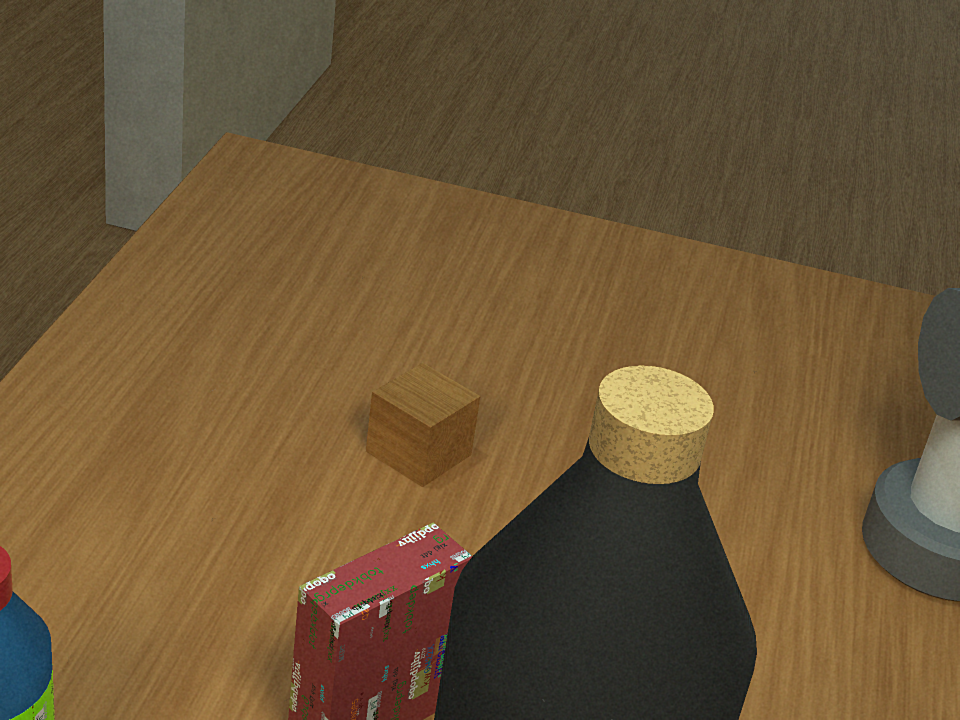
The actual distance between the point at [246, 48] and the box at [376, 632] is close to 86 inches.
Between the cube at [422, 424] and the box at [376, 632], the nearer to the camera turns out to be the box.
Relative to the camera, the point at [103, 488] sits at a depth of 32 inches.
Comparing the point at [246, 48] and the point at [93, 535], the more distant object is the point at [246, 48].
